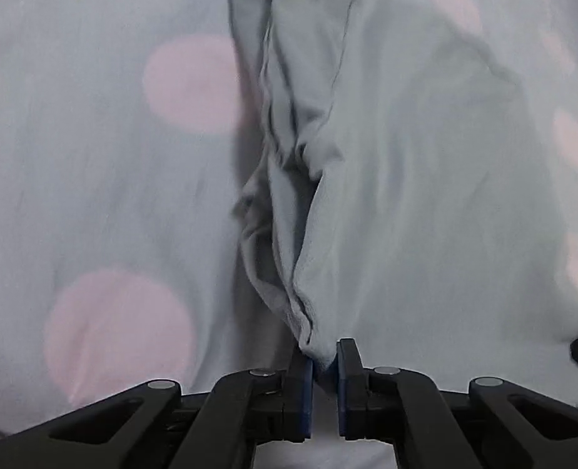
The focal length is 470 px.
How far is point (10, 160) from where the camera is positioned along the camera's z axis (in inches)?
7.91

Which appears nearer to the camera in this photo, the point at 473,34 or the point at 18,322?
the point at 18,322

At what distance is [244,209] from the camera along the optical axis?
0.782 ft

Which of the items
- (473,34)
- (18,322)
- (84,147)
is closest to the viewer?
(18,322)

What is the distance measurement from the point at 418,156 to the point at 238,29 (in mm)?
135

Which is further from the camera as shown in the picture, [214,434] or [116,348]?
[116,348]

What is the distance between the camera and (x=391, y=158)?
0.802 feet

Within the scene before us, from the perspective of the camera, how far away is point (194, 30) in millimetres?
261

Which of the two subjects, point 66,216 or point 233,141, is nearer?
point 66,216

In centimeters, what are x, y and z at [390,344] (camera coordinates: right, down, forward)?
(4.6, 5.1, 20.7)

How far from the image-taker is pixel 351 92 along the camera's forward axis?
9.68 inches

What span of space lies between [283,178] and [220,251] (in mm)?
56

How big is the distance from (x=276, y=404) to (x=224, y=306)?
12.8cm

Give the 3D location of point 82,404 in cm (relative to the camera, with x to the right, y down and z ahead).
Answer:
(-9.3, 7.5, 18.4)

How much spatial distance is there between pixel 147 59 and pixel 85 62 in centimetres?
3.6

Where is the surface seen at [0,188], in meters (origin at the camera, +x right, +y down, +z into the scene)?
(-0.141, -0.022, 0.196)

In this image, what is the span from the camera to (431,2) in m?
0.36

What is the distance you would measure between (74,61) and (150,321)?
14.7 centimetres

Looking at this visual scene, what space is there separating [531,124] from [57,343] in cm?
37.3

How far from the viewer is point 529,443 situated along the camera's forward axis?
0.06m

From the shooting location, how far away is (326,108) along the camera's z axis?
0.718 feet

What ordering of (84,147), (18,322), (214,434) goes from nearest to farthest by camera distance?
(214,434) → (18,322) → (84,147)

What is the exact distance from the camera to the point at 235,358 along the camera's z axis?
21.6 centimetres
